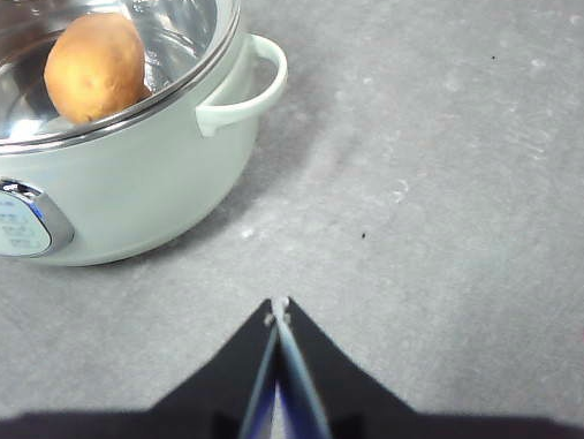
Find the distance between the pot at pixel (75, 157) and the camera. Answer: About 0.267 m
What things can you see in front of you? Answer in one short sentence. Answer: I can see a pale green cooker with a metal inner pot, an orange-brown potato-like object inside it, and a grey surface, with my gripper at the bottom edge.
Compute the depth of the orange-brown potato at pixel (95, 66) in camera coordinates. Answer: About 0.339 m
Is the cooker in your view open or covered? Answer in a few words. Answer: Open, with no lid on.
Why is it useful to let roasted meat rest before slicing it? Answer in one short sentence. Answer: Resting helps the meat hold on to its juices when it is cut.
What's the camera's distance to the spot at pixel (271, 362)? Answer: About 0.108 m
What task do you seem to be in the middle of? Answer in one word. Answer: Cooking
